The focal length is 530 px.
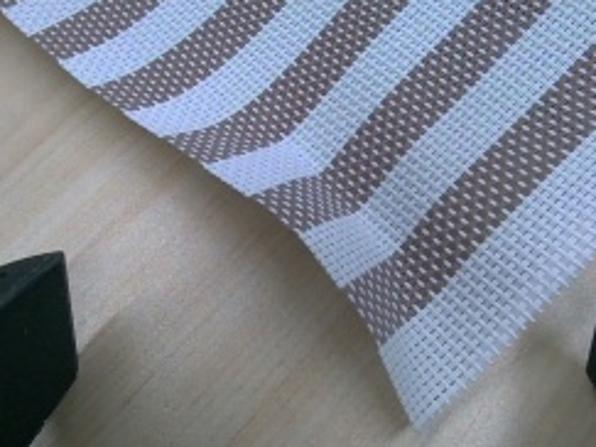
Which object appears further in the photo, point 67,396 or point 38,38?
point 38,38

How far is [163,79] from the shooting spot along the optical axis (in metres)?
0.11

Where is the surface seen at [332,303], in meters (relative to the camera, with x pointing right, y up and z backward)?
(0.007, -0.016, -0.103)

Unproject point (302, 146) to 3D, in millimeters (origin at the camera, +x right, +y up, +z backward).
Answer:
(1, 15, -105)

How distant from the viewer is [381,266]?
9.3cm

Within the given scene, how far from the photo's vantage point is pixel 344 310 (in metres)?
0.10

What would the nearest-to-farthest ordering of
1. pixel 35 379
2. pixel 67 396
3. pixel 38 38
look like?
pixel 35 379, pixel 67 396, pixel 38 38

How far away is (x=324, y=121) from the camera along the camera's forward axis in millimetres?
105

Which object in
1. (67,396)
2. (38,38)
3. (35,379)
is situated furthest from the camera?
(38,38)

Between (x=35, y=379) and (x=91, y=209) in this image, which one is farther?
(x=91, y=209)

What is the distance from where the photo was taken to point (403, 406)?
93 millimetres

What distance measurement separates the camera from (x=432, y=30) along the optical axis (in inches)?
4.03

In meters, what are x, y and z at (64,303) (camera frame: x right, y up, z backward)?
(-0.035, -0.012, -0.079)

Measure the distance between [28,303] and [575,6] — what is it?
10.4 centimetres

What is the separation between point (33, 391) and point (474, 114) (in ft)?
0.28

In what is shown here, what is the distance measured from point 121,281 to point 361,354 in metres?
0.05

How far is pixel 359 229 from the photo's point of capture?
96 millimetres

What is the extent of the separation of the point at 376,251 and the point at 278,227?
0.91 inches

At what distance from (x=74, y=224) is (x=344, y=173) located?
5.7 centimetres

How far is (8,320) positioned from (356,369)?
5.9 centimetres

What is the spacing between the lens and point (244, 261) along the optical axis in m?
0.11

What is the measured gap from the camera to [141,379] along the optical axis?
0.10m

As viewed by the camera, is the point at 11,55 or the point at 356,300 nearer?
the point at 356,300
